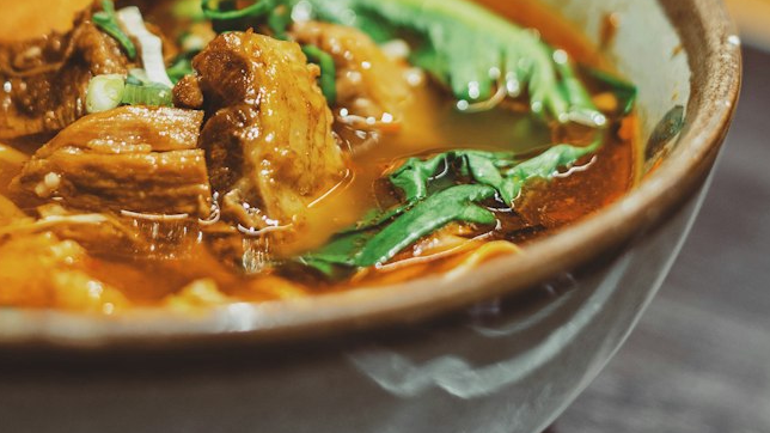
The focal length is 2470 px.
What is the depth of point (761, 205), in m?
0.464
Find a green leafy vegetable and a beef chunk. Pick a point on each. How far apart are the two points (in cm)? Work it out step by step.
Green leafy vegetable: pixel (417, 22), depth: about 42.0 cm
Beef chunk: pixel (264, 129), depth: about 37.2 cm
Offset in the image plane: about 3.0 cm
Depth offset = 42.0 - 37.2 = 4.8 cm
Straight-line distance = sqrt(offset in the image plane^2 + depth offset^2) = sqrt(3.0^2 + 4.8^2) = 5.7 cm
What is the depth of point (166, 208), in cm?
36.9
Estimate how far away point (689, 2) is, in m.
0.372
